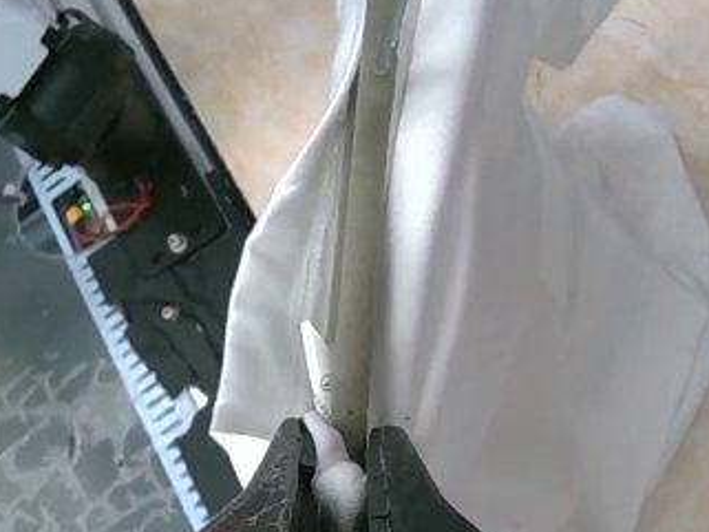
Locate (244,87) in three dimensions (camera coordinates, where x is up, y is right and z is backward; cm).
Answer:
(13.0, -8.0, -64.3)

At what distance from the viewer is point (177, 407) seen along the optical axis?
582 mm

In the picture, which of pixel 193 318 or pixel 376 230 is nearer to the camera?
pixel 376 230

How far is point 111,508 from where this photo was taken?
575 mm

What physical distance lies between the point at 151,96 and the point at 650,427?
0.426 metres

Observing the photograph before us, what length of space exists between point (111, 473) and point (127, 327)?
0.331 ft

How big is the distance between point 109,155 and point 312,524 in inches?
20.99

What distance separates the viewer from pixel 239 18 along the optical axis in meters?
0.661

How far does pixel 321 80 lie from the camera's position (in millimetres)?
625

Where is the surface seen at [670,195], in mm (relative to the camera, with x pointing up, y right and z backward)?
(42, 188, -512)

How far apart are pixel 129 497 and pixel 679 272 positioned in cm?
37.9

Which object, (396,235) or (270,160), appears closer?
(396,235)

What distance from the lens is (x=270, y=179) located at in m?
0.615

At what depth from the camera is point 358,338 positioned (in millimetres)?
149

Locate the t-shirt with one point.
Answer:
(531,215)

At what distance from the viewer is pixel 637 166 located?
0.521 metres

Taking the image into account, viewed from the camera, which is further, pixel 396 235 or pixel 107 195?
pixel 107 195

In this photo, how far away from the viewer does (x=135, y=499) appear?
0.572 meters
